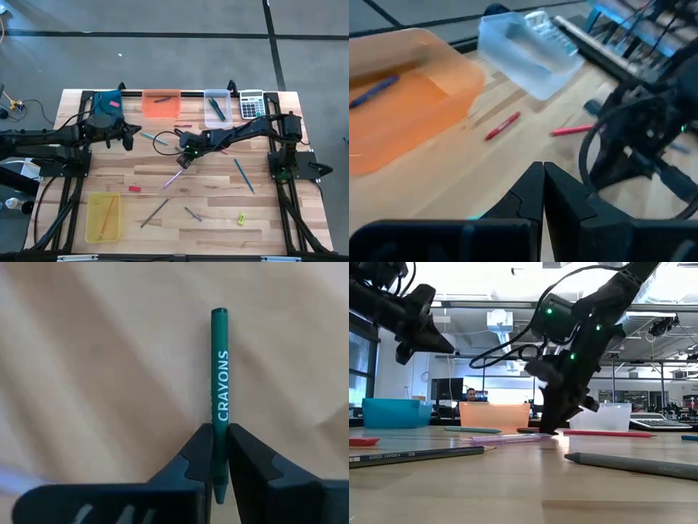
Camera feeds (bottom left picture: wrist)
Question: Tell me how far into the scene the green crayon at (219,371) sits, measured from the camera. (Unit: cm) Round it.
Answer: ~10 centimetres

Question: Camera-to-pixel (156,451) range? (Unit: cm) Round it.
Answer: ~12 centimetres

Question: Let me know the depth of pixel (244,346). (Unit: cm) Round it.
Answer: ~11 centimetres

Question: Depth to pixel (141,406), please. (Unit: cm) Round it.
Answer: ~13 centimetres

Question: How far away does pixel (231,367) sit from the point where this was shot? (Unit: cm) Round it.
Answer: ~11 centimetres

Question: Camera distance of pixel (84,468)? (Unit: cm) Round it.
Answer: ~14 centimetres

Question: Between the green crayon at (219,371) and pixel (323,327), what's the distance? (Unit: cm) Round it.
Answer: ~5 centimetres

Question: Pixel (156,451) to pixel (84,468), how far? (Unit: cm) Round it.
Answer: ~4 centimetres

